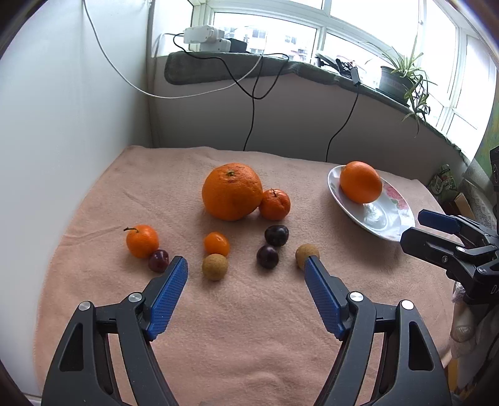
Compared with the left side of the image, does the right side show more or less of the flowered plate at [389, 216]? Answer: More
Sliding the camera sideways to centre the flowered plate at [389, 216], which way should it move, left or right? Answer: Right
